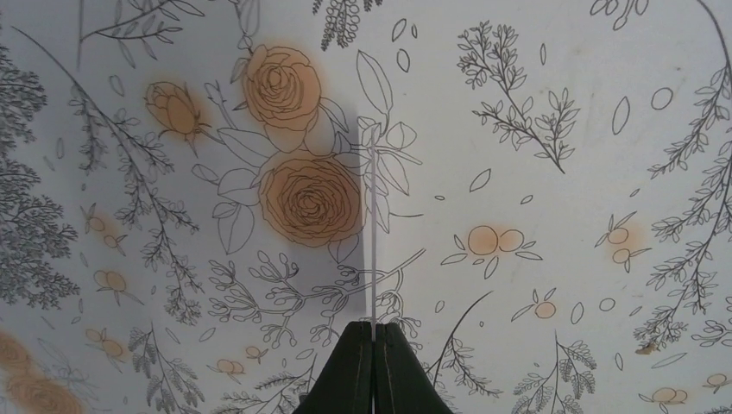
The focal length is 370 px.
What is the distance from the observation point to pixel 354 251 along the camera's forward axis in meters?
0.146

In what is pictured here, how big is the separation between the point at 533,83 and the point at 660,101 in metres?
0.038

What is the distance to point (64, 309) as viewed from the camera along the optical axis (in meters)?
0.181

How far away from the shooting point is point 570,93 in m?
0.112

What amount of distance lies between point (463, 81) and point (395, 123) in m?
0.024

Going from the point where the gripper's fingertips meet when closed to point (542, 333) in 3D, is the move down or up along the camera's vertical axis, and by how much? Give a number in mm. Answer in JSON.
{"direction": "down", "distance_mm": 19}

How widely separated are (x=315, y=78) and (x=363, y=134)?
23mm

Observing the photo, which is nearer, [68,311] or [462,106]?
[462,106]

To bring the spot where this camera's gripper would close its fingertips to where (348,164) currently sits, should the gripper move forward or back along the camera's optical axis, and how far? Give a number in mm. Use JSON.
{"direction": "forward", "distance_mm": 35}

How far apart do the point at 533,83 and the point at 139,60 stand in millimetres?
126

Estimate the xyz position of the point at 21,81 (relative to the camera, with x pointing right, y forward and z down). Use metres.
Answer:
(-0.121, 0.130, -0.044)

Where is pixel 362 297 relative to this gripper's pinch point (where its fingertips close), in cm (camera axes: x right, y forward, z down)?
(-0.4, 6.1, 0.4)

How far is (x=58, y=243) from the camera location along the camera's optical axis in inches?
6.37

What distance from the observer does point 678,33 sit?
102 millimetres

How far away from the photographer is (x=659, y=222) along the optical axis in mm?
127

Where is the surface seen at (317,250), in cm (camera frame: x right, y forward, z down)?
(-2.0, 14.8, 1.8)

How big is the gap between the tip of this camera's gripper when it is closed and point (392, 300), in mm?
61

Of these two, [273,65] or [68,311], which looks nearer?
[273,65]

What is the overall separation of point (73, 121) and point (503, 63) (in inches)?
5.89

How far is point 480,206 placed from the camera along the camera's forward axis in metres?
0.132

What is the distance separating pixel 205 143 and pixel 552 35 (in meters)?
0.117

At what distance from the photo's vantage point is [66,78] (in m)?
0.127

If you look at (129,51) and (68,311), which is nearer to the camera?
(129,51)

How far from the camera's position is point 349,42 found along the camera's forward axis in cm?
11.2

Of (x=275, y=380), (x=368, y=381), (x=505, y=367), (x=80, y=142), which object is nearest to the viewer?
(x=368, y=381)

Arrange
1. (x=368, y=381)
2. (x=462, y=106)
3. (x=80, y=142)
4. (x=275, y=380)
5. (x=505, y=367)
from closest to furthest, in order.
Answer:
(x=368, y=381)
(x=462, y=106)
(x=80, y=142)
(x=505, y=367)
(x=275, y=380)

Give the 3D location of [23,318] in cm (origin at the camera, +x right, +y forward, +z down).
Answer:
(-17.4, 18.7, 5.7)
